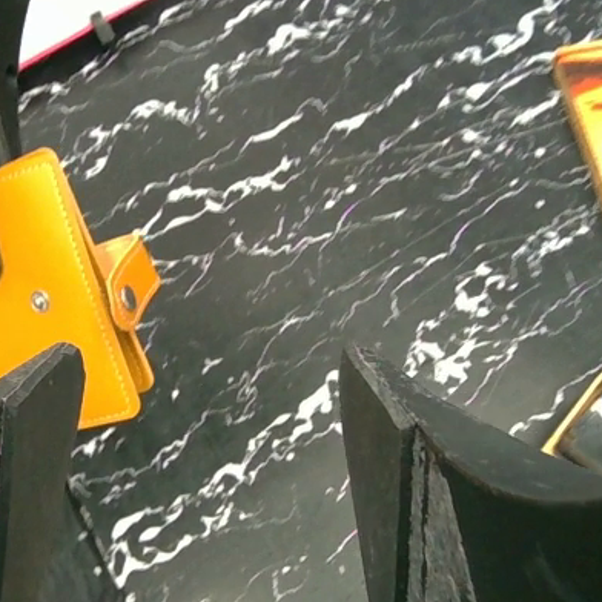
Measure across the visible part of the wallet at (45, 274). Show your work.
Physical size ≈ 10.4 cm
Edge pixels: (5, 165), (101, 424)
Size in pixels = √((101 - 5)² + (424 - 165)²) = 276 px
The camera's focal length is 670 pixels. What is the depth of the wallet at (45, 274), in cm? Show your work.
Depth = focal length × physical size / size in pixels = 670 × 10.4 / 276 = 25.2 cm
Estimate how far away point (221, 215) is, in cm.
56.2
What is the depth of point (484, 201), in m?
0.523
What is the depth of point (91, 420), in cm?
25.7
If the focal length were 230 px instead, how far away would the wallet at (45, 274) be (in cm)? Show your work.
Depth = focal length × physical size / size in pixels = 230 × 10.4 / 276 = 8.7 cm
